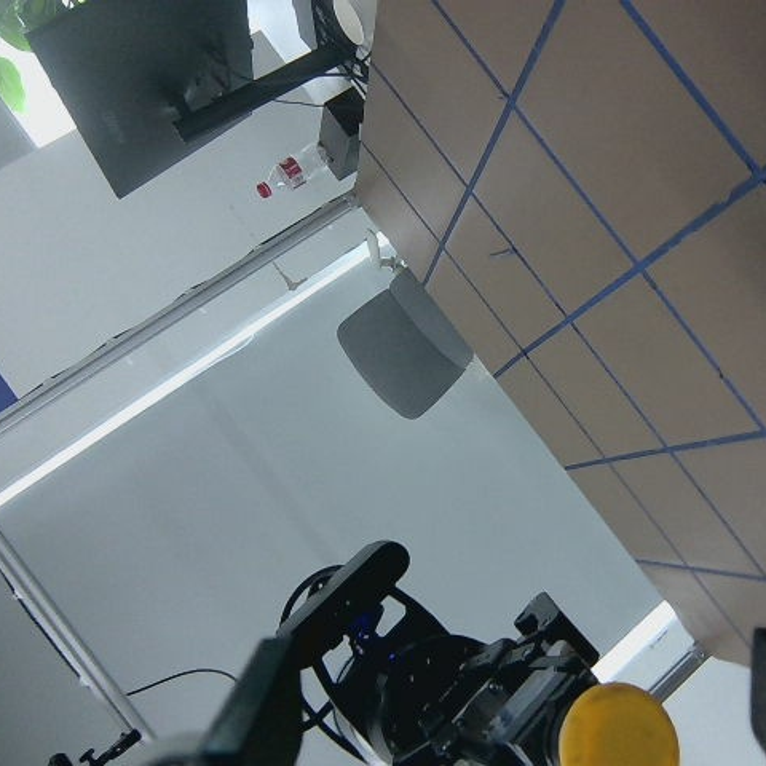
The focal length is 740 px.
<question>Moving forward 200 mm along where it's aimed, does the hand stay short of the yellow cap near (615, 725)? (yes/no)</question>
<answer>no</answer>
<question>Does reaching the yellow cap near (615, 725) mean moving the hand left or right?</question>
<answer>From the hand's current position, the yellow cap near (615, 725) is to the right.</answer>
